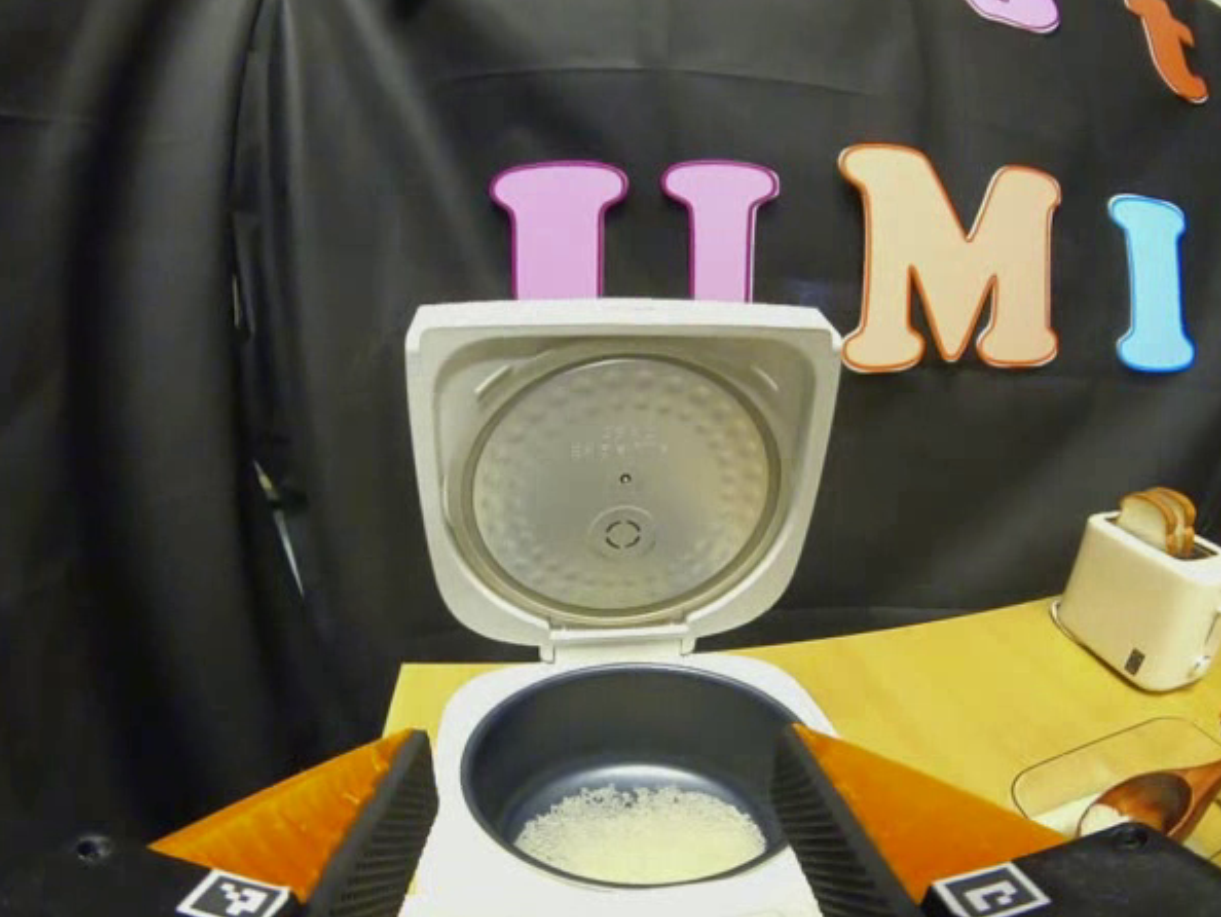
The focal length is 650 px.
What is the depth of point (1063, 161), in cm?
60.4
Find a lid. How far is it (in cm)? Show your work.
Location: (615, 414)
Opposite edges: (420, 481), (819, 472)
Apparent span = sqrt((819 - 420)^2 + (481 - 472)^2) = 399 px
Real span: about 22.0 cm
Distance = focal length * real span / apparent span = 650 * 22.0 / 399 = 35.8 cm
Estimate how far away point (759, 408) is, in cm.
33.8
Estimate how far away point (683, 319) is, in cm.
31.3
